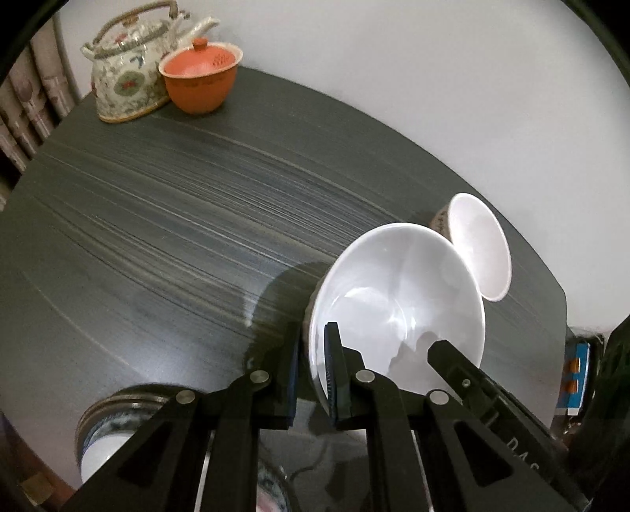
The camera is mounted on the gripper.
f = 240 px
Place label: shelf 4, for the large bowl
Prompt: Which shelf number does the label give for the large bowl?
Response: The label says the large bowl goes on shelf 4.

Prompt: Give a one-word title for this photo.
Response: Tableware

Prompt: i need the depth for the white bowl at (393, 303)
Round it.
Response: 15 centimetres.

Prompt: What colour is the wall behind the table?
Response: The wall is white.

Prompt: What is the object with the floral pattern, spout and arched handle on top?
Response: A teapot

